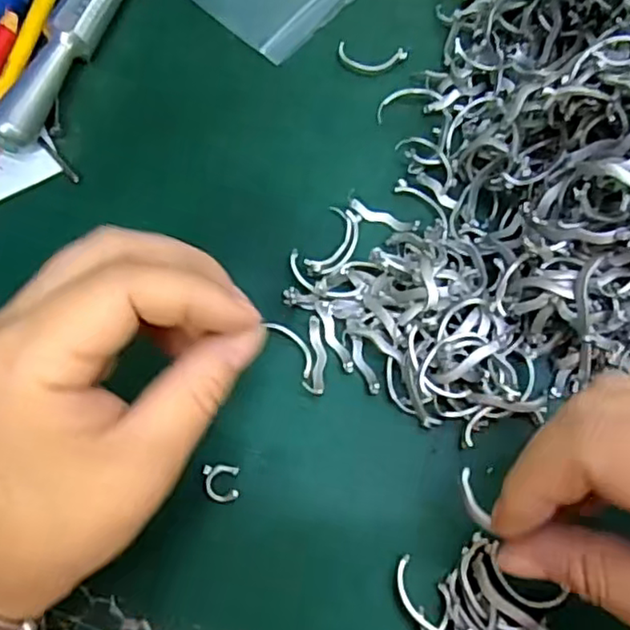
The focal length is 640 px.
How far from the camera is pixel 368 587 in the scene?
238 millimetres

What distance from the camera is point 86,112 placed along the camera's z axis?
1.016 feet

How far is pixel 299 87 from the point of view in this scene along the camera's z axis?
12.27 inches

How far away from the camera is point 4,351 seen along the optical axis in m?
0.163

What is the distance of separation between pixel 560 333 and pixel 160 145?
0.200 m

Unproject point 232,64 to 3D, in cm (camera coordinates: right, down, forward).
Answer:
(-4.1, -12.4, 31.8)

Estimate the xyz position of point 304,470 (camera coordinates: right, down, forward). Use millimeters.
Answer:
(-4, 61, 254)

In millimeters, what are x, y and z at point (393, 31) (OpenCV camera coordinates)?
(39, -140, 317)

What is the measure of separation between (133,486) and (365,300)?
0.418 ft

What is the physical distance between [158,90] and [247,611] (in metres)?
0.240

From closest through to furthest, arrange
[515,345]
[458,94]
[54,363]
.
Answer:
[54,363] → [515,345] → [458,94]

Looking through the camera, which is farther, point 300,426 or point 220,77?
point 220,77

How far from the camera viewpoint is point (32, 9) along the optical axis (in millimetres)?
316

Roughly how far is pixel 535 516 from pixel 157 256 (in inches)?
5.20

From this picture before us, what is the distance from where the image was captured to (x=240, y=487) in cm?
25.2

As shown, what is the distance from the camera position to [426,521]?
0.247 m

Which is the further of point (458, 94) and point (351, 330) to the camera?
point (458, 94)

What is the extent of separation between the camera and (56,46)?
300 mm

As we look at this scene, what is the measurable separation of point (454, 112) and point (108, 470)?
0.215 metres

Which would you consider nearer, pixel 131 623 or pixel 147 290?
pixel 147 290

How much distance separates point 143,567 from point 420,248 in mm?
170

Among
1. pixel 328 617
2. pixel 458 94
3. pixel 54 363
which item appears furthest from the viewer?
pixel 458 94

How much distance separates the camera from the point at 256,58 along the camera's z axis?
12.43 inches
